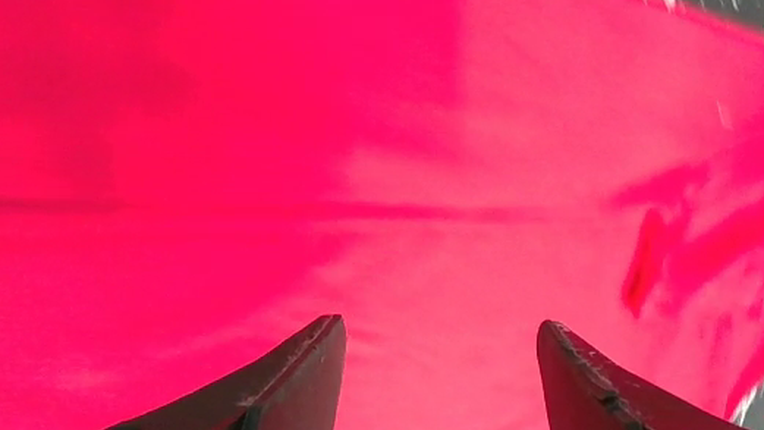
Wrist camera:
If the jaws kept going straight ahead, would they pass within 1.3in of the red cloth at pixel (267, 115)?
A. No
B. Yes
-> A.
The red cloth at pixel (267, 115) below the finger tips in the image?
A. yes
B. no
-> B.
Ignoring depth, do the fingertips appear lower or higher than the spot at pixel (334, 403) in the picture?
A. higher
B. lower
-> A.
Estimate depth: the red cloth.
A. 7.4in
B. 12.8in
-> A.
